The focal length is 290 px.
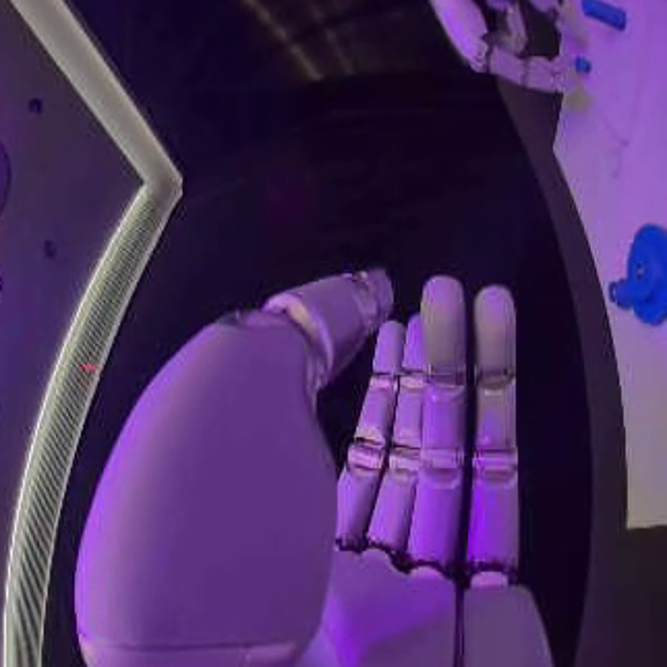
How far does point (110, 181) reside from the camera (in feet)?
4.398

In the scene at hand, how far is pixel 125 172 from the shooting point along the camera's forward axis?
144.3 cm

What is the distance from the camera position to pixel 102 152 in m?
1.269

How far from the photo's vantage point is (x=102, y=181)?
1285 millimetres
